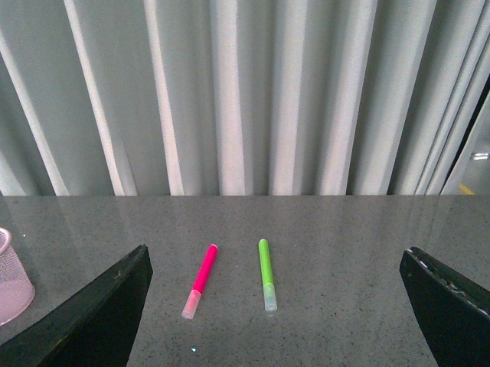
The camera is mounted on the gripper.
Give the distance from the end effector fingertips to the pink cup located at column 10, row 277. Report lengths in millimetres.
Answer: 427
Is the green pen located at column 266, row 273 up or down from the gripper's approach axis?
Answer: down
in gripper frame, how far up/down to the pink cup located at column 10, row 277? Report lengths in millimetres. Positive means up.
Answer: -221
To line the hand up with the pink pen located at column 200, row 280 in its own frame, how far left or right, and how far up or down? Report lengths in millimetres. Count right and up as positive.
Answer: -72, -263
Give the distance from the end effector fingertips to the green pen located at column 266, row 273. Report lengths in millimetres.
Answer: 364
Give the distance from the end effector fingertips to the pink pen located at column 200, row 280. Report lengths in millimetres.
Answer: 359
